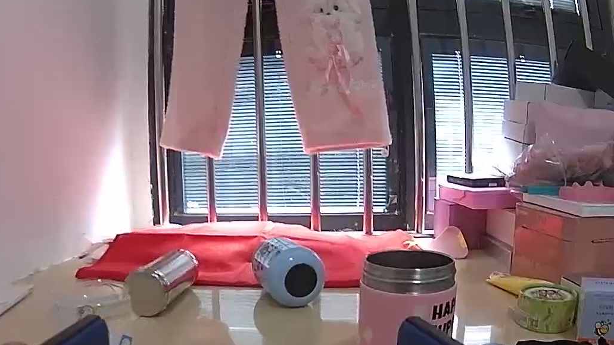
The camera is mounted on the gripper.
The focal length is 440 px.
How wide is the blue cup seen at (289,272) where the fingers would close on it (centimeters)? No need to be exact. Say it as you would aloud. eight centimetres
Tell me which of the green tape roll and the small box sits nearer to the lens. the small box
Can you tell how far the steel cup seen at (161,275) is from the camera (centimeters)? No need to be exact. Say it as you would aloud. fifty-seven centimetres
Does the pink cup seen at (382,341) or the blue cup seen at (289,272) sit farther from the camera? the blue cup
